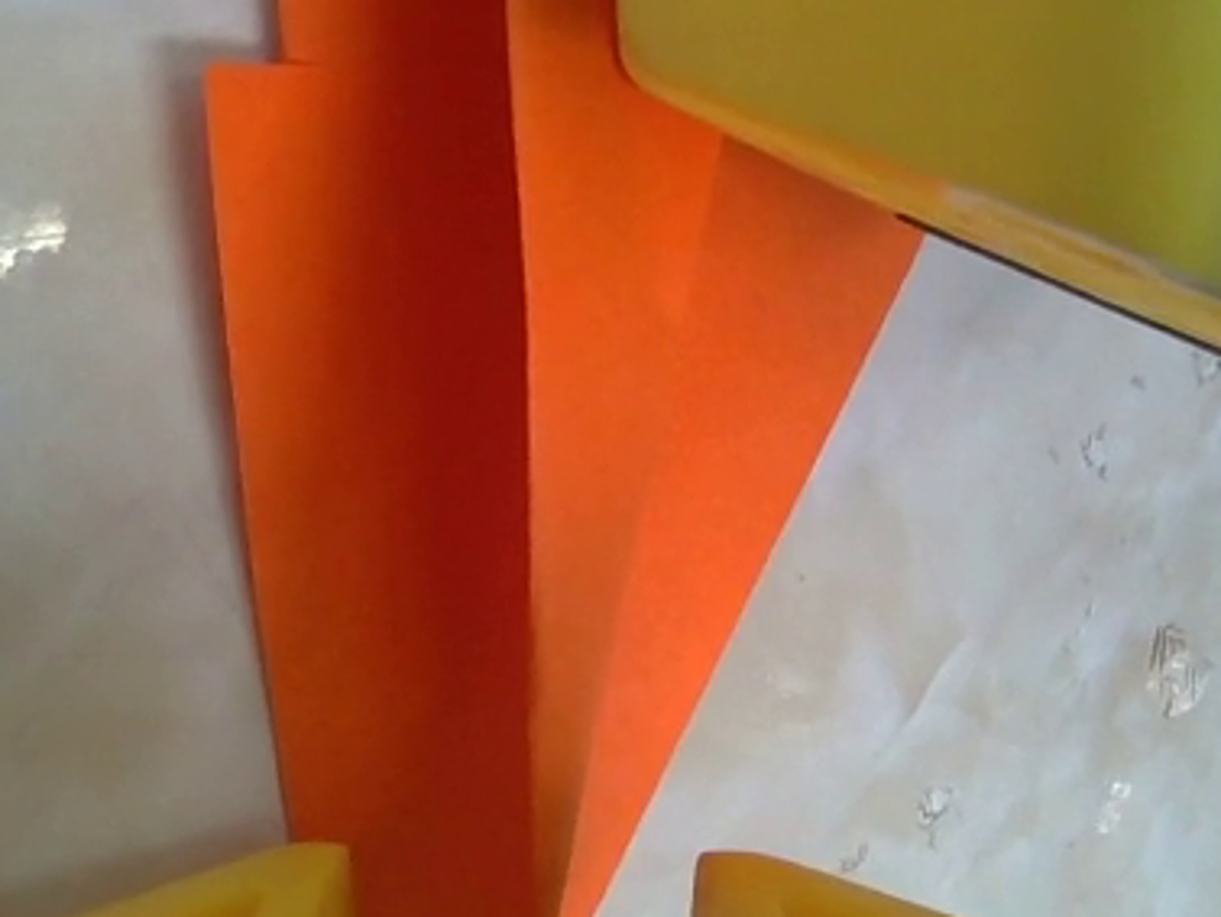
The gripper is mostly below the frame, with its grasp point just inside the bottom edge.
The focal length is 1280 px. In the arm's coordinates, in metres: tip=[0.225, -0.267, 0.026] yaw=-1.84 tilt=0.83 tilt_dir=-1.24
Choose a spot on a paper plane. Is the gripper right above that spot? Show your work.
Paper plane: pixel (409, 468)
Where the gripper would land: (461, 882)
Offset right in the picture ≈ -0.005 m
Offset up in the picture ≈ 0.033 m
Picture right, in the arm's axes = (cos(yaw), sin(yaw)) = (cos(-1.84), sin(-1.84)) = (-0.266, -0.964)
Picture up, in the arm's axes = (-sin(yaw), cos(yaw)) = (0.964, -0.266)
Move = offset right × picture right + offset up × picture up = -0.005 × (-0.266, -0.964) + 0.033 × (0.964, -0.266) = (0.033, -0.004) m
Goal = tip + move = (0.225, -0.267) + (0.033, -0.004) = (0.258, -0.271) m
Length of the move = √(0.033² + (-0.004)²) = 0.033 m
Lined up (within 0.02 m)? 0.033 ≥ 0.02, so no
